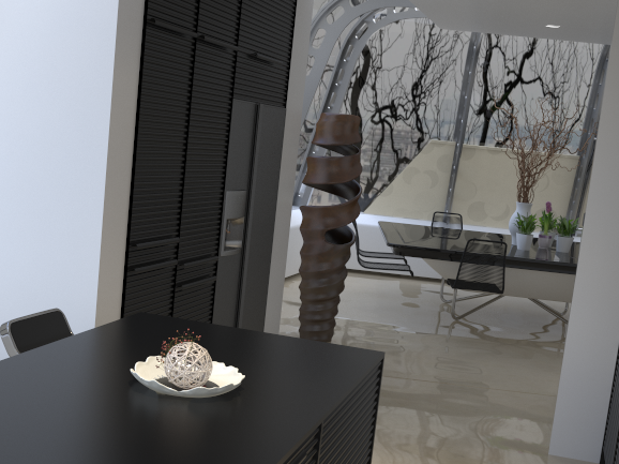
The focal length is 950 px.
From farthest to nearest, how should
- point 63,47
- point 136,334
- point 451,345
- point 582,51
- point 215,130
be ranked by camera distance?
point 582,51 → point 451,345 → point 215,130 → point 63,47 → point 136,334

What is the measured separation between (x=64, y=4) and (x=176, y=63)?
0.73 meters

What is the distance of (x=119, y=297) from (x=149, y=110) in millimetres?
922

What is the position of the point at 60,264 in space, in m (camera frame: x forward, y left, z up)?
(4.40, 1.17, -0.15)

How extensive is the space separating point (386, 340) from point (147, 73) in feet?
13.5

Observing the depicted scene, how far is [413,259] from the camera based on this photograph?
11.9 m

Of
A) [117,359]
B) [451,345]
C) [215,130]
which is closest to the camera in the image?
[117,359]

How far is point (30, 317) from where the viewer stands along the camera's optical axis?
3.52m

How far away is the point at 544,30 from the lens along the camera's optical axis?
9.71 meters

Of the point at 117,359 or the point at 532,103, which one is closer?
the point at 117,359

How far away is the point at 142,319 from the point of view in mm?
3659

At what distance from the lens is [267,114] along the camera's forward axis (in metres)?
6.27

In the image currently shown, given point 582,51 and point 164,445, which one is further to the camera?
point 582,51

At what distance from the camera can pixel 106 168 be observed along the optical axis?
4.31 metres

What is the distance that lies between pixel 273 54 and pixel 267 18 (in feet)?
0.94

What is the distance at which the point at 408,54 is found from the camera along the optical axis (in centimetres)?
1166

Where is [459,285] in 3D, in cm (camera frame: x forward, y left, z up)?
(858, -135, -48)

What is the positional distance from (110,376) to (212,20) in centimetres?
293

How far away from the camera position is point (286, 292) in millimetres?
9977

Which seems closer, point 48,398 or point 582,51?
point 48,398

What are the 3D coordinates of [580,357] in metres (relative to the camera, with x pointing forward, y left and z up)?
(5.28, -1.50, -0.69)

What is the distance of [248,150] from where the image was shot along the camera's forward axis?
6.04 metres

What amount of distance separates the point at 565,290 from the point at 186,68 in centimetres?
524
